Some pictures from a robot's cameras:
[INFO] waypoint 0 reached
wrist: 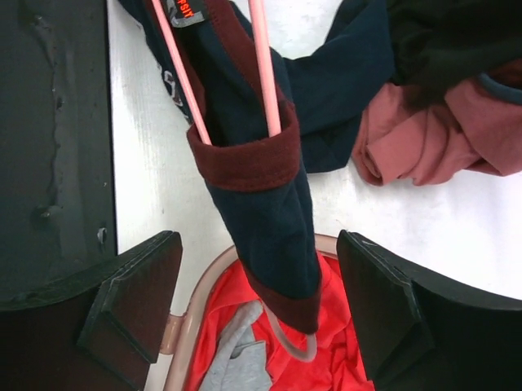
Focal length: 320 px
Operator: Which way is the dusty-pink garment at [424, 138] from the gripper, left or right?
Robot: Right, that's it.
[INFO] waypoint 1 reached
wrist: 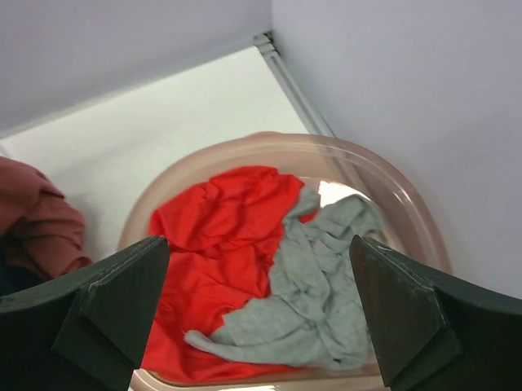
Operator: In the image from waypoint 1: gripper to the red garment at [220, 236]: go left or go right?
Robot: I'm going with left.
